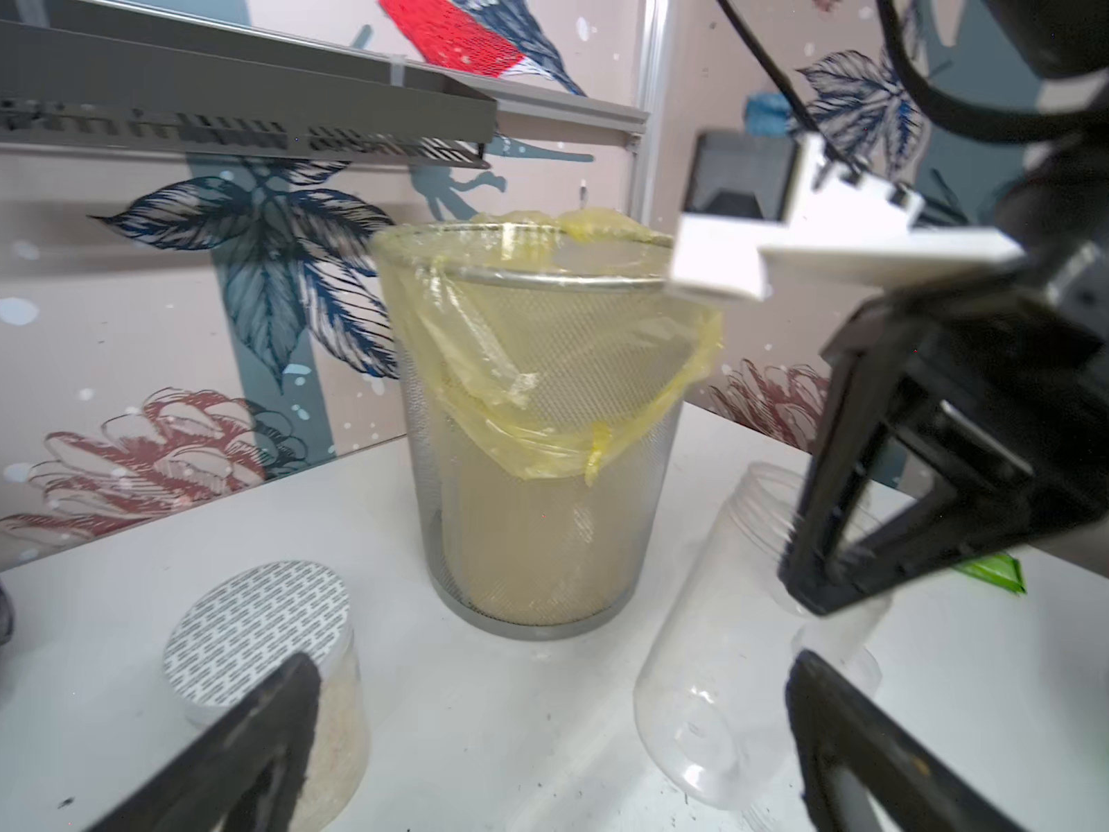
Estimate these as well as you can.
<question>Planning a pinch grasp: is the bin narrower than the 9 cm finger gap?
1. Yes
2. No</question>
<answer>2</answer>
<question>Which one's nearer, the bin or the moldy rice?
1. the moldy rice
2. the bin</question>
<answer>1</answer>
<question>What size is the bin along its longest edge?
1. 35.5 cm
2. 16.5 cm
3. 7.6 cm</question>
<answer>1</answer>
